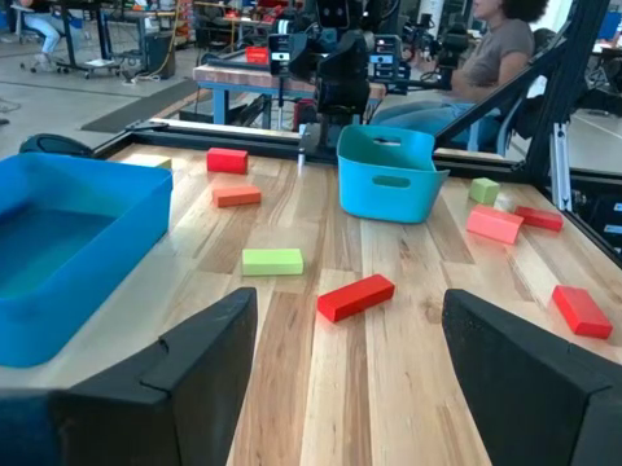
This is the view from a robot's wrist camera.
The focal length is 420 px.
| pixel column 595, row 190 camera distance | 0.731 m |
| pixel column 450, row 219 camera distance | 0.582 m |
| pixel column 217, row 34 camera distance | 4.558 m |
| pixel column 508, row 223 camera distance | 0.525 m |
